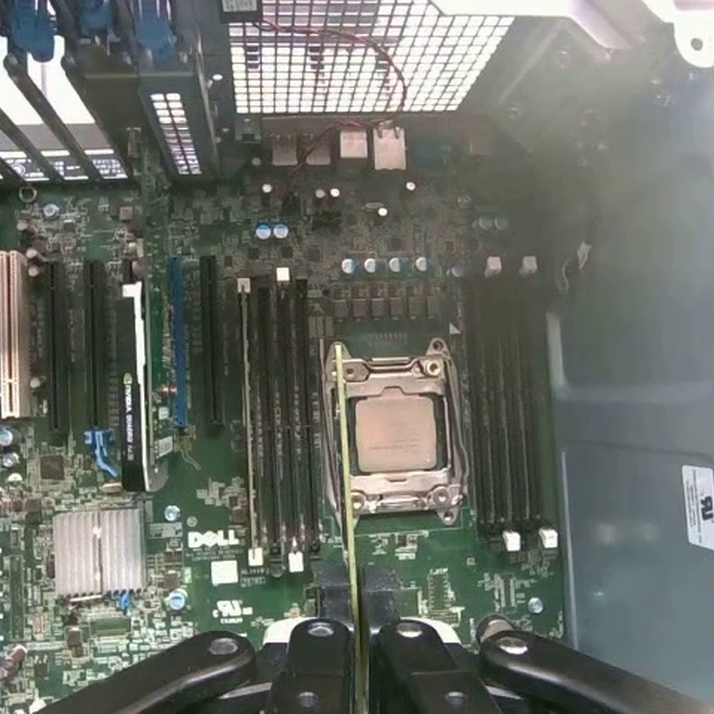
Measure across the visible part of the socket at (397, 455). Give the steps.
Real size ≈ 8.3 cm
Endpoints: (390, 357), (402, 511)
Size in the image = √((402 − 390)² + (511 − 357)²) = 154 px
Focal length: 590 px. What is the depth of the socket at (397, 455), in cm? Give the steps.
Distance = focal length × real size ÷ size in the image = 590 × 8.3 ÷ 154 = 31.8 cm
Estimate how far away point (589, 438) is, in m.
0.297
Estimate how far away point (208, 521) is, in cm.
31.4
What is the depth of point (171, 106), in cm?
23.9
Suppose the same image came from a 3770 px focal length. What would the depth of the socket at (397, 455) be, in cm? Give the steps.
Distance = focal length × real size ÷ size in the image = 3770 × 8.3 ÷ 154 = 203.2 cm
